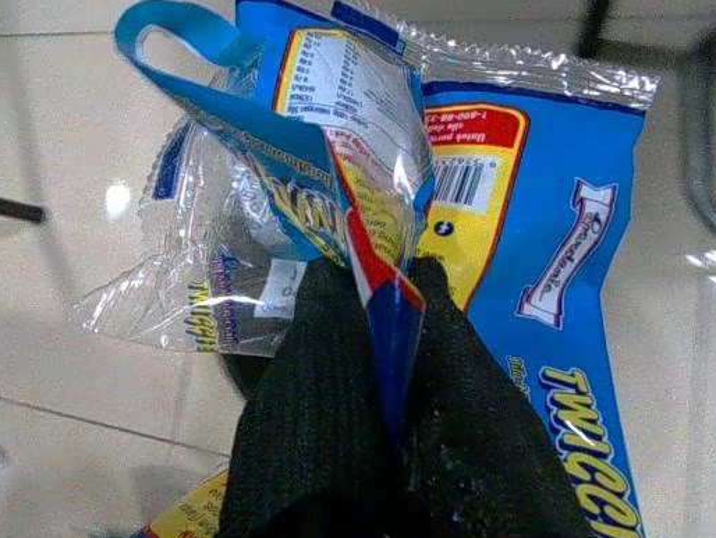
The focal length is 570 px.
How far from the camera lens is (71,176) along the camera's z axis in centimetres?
78.4

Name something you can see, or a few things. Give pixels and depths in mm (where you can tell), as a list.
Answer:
- blue snack wrapper (541,258): 125 mm
- rubbish bin (245,371)

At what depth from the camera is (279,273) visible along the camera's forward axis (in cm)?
11.2

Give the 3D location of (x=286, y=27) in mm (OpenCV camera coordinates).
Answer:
(-15, -51, 115)

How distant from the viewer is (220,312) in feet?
0.384

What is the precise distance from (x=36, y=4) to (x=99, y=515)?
0.751 metres

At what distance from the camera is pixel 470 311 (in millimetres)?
121

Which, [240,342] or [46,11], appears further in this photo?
[46,11]

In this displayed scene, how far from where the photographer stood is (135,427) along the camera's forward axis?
2.341 ft

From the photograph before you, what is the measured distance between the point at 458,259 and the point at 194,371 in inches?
25.13

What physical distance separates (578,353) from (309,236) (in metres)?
0.060

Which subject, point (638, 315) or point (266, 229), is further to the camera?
point (638, 315)

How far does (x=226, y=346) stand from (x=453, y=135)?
0.069m

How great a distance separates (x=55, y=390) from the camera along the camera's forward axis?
75.6 cm

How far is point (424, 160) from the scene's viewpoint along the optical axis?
12.0cm

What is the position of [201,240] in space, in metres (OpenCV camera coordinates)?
(-0.033, -0.006, 0.116)

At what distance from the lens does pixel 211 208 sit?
0.378ft

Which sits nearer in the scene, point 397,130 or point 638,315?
point 397,130
